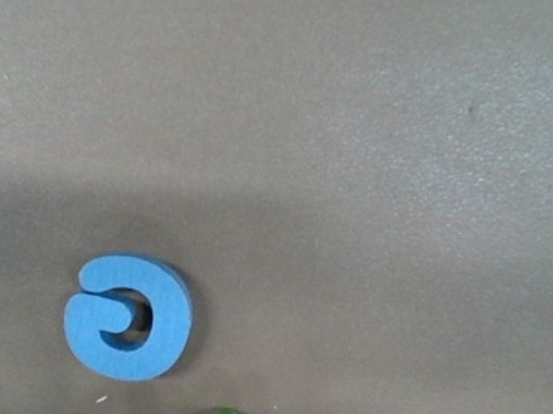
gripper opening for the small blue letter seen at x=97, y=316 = 1.2 inches
